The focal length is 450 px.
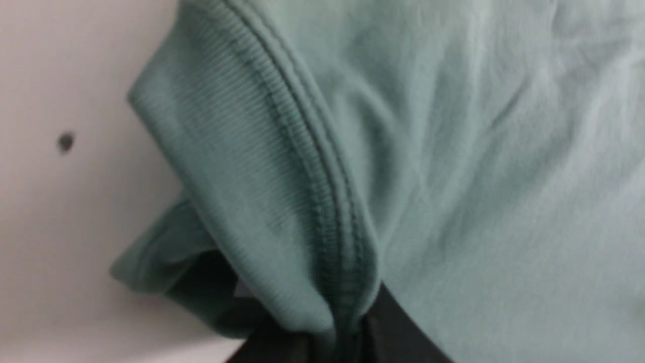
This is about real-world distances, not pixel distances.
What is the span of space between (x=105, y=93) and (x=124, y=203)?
2.6cm

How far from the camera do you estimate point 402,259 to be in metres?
0.17

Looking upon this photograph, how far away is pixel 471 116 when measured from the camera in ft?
0.59

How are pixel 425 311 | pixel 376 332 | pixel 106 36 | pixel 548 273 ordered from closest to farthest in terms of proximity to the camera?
pixel 376 332
pixel 106 36
pixel 425 311
pixel 548 273

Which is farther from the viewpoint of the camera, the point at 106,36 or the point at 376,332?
the point at 106,36

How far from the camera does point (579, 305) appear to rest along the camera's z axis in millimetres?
197

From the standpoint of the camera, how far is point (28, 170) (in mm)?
97

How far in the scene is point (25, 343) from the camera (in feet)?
0.32

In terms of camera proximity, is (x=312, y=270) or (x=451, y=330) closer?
(x=312, y=270)

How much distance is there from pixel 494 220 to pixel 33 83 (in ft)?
0.52

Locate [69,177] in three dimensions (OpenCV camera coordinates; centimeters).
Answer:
(-5.7, -0.2, 10.1)

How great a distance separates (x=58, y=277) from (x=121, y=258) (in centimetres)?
1.3

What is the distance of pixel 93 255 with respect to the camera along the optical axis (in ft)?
0.34

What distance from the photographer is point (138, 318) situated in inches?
4.26

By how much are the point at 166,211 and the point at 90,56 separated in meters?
0.04

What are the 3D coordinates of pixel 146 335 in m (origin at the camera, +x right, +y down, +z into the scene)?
(-0.043, 0.035, 0.109)

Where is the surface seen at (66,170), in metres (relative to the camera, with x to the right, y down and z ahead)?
(-0.057, -0.004, 0.101)

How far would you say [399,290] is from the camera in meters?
0.16

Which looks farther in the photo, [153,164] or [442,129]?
[442,129]

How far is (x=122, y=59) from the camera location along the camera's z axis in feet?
0.35

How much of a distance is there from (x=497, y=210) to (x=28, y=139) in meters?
0.16

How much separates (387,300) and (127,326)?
6.1 centimetres

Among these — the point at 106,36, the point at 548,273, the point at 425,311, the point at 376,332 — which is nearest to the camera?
the point at 376,332
